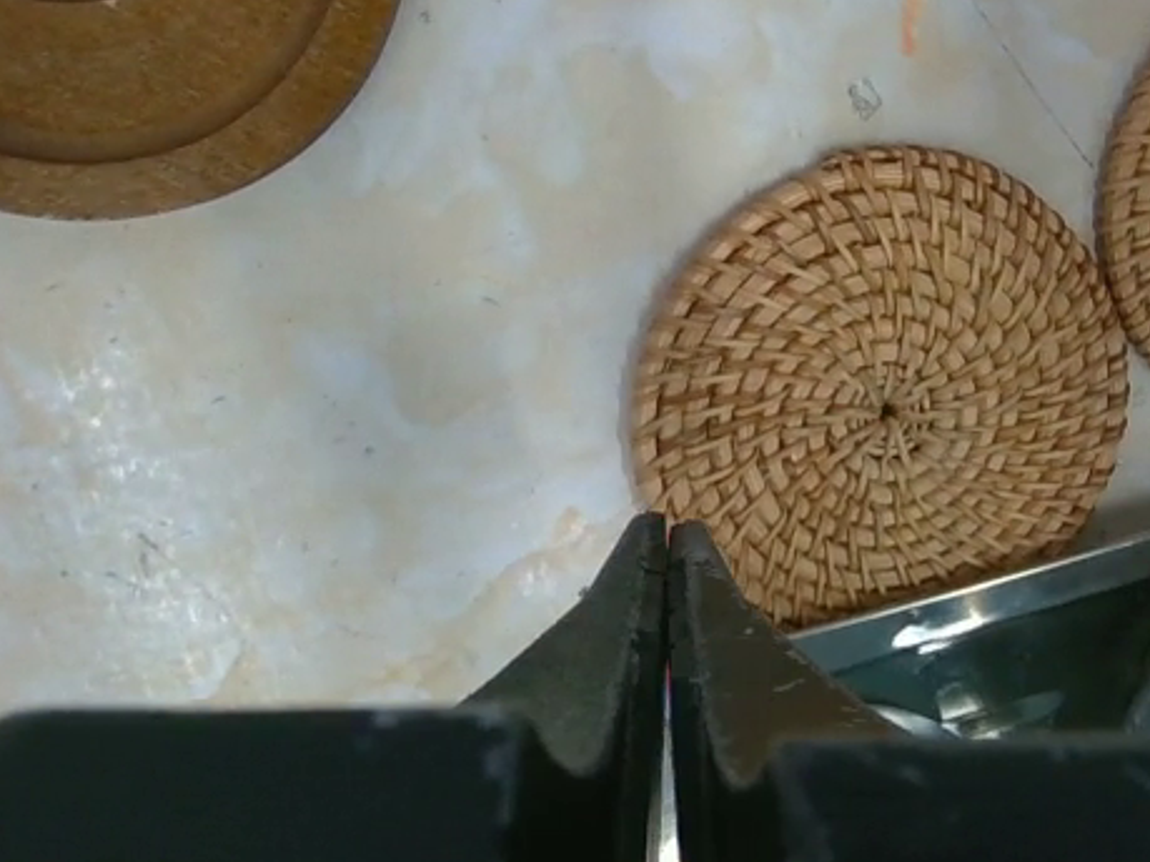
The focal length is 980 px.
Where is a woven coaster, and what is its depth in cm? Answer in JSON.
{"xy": [883, 374], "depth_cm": 20.0}
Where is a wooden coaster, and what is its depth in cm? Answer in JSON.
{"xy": [113, 16], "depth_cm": 15.5}
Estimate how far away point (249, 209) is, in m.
0.174
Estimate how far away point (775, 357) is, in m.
0.193
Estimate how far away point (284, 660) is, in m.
0.197
